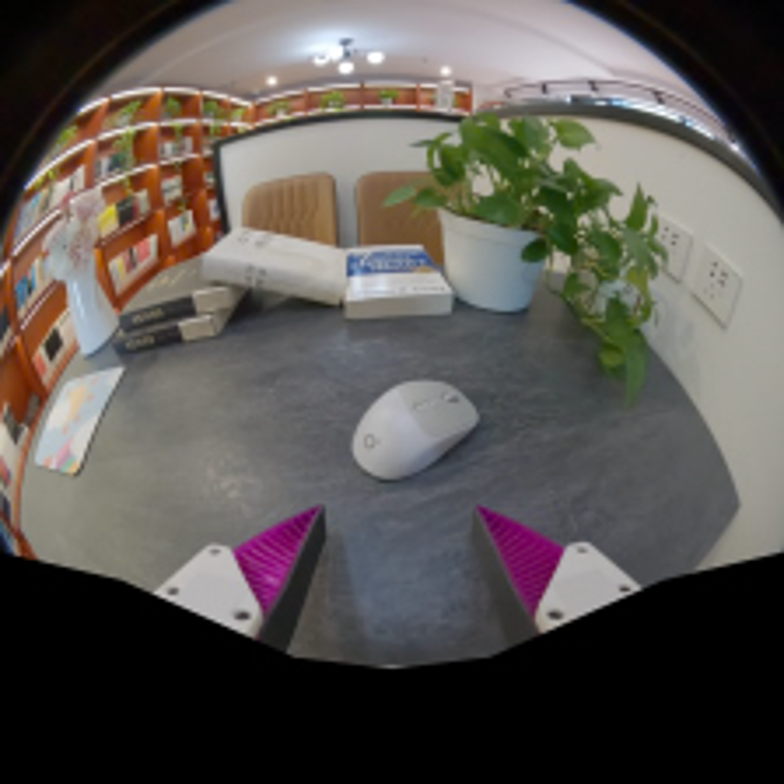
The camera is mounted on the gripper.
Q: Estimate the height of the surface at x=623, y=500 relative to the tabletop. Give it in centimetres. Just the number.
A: 0.0
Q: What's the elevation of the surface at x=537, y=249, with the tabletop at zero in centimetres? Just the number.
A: 10.8
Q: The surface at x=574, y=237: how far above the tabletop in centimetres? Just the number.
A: 14.2
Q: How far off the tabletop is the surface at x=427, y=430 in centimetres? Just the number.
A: 3.6
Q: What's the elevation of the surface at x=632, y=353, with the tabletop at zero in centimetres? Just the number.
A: 5.2
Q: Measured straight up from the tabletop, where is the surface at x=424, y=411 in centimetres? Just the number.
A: 3.9
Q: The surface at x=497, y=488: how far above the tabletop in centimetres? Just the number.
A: 0.0
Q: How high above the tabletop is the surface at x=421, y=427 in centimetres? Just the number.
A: 3.8
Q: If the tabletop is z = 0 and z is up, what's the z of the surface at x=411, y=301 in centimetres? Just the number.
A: 2.0
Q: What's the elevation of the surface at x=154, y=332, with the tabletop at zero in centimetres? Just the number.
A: 2.5
